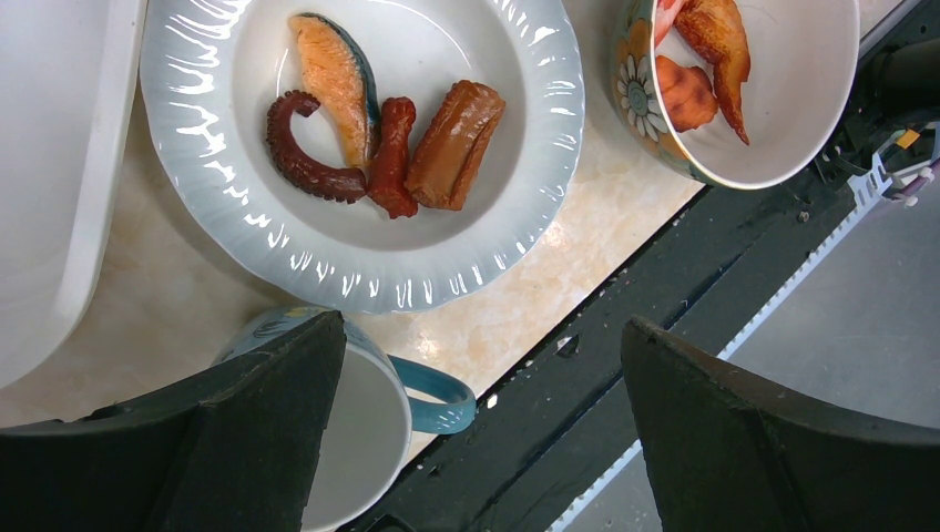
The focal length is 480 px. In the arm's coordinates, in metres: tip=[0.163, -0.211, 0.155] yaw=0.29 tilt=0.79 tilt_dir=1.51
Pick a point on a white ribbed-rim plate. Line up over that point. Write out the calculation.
White ribbed-rim plate: at (357, 261)
Spot straight below the gripper: (408, 276)
Error right in the image ≈ -0.026 m
Error up in the image ≈ 0.009 m
Image right, in the arm's axes = (cos(yaw), sin(yaw)) = (cos(0.29), sin(0.29)) = (0.958, 0.286)
Image up, in the arm's axes = (-sin(yaw), cos(yaw)) = (-0.286, 0.958)
Move = error right * image right + error up * image up = -0.026 * (0.958, 0.286) + 0.009 * (-0.286, 0.958) = (-0.027, 0.001) m
Goal = tip + move = (0.163, -0.211) + (-0.027, 0.001) = (0.136, -0.210) m
Length of the move = sqrt((-0.027)^2 + 0.001^2) = 0.027 m
Already lined up (within 0.02 m)? 0.027 >= 0.02, so no
